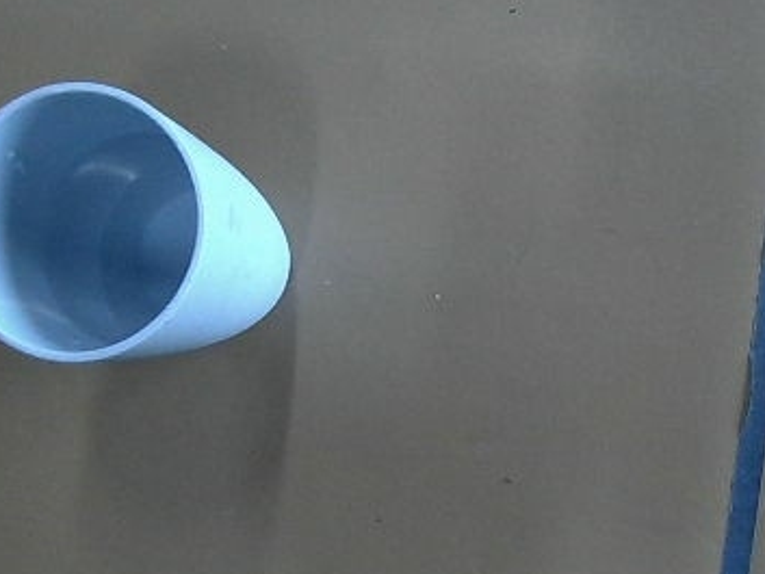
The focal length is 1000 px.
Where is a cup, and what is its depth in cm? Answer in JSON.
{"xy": [107, 239], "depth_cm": 35.6}
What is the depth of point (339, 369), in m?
0.381
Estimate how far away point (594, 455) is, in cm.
37.0
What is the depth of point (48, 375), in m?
0.393
